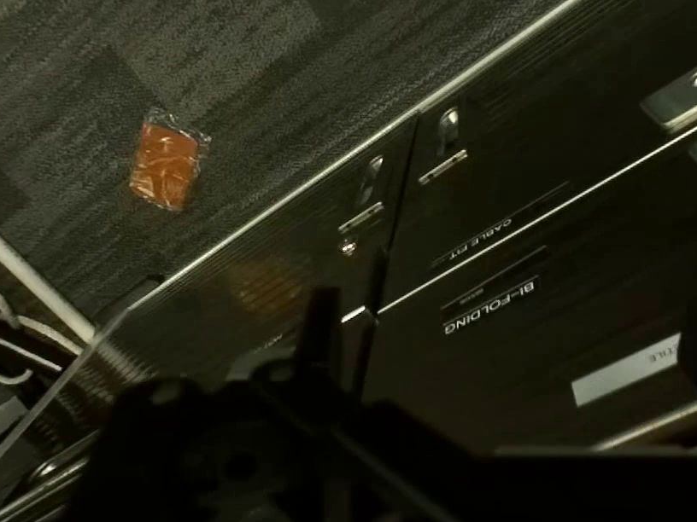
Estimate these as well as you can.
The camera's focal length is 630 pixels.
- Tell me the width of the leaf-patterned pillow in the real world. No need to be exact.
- not visible
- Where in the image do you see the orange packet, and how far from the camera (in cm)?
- (166, 164), 113cm
